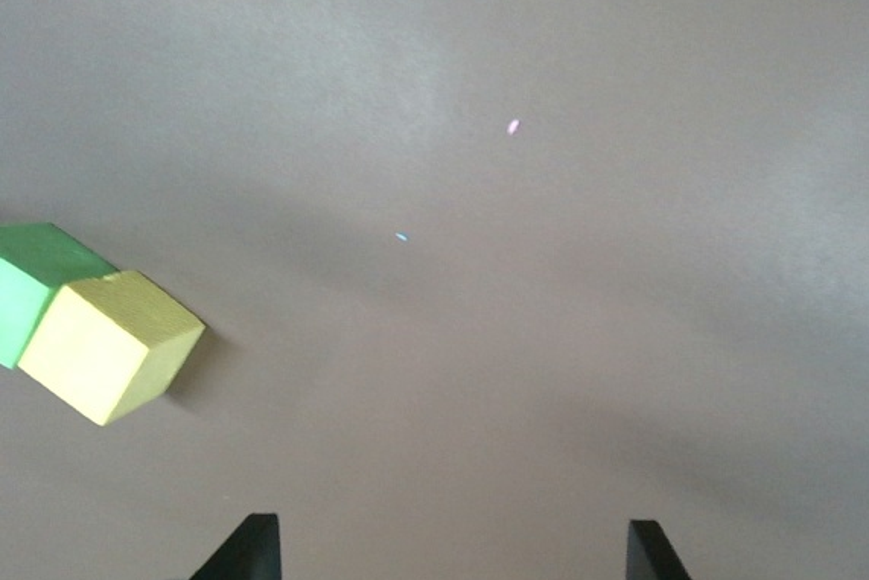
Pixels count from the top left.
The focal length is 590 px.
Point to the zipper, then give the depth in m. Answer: Zipper not found.
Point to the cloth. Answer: No cloth in this image.
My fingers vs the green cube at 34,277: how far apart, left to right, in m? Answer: 0.247 meters left.
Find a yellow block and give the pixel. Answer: 111,344
